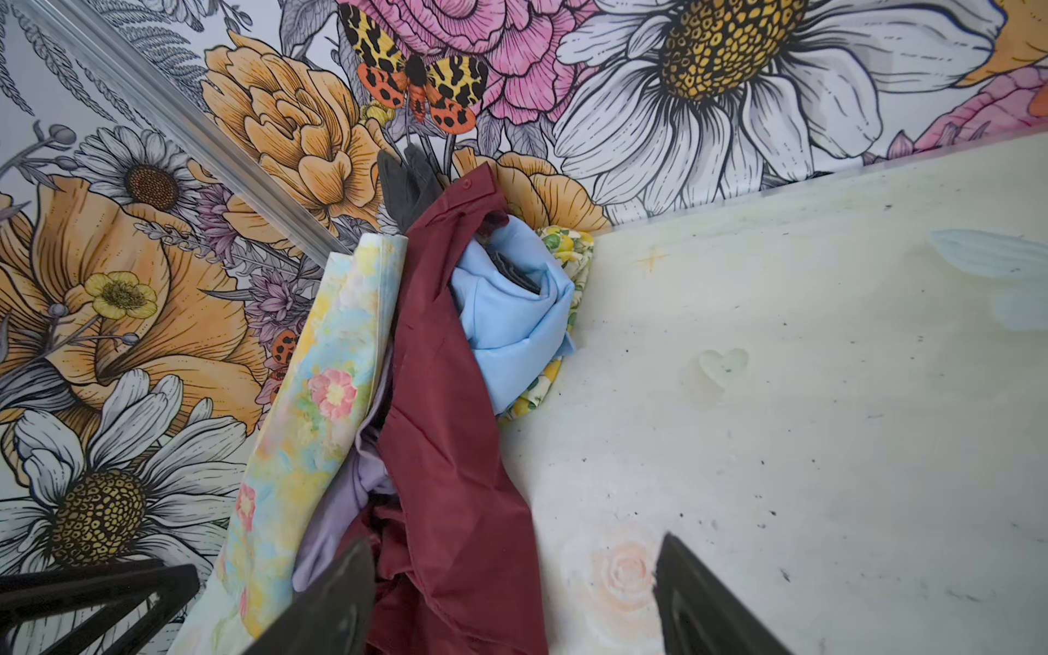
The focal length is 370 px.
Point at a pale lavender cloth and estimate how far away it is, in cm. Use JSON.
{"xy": [362, 476], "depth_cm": 33.8}
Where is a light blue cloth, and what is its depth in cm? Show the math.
Location: (514, 323)
Opposite edges: (463, 330), (573, 289)
Size in the image = sqrt((573 - 463)^2 + (330 - 289)^2) = 117 px
Real size ≈ 9.4 cm
Distance from the camera = focal length * real size / size in the image = 370 * 9.4 / 117 = 29.7 cm
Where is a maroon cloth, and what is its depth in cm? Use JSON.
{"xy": [453, 542], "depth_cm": 25.9}
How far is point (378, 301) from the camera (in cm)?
31.6
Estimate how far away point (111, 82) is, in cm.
46.1
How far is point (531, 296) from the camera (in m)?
0.278
